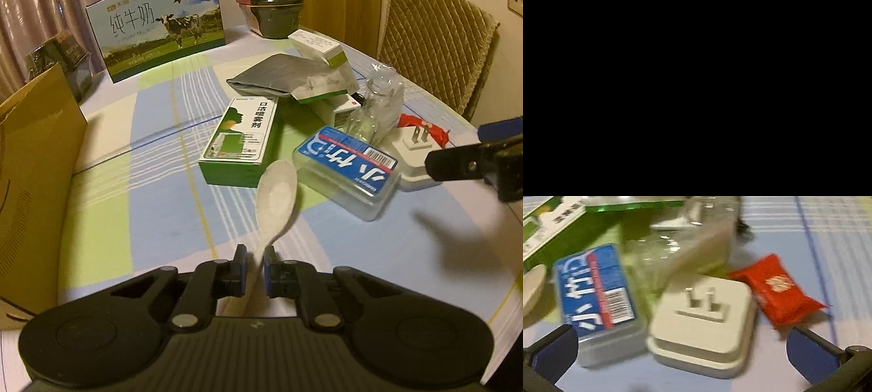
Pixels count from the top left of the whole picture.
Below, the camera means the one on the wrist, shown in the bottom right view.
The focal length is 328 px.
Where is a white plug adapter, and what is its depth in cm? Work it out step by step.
Pixel: (703, 326)
Endpoints: (653, 311), (753, 336)
Size in pixels = sqrt((753 - 653)^2 + (336 - 311)^2) = 103 px
True size ≈ 6.7 cm
Depth = focal length * true size / size in pixels = 328 * 6.7 / 103 = 21.3 cm
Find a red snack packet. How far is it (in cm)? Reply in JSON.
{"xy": [777, 295], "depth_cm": 21.4}
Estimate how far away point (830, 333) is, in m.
0.213
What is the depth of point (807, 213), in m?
0.304
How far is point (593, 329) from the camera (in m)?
0.196
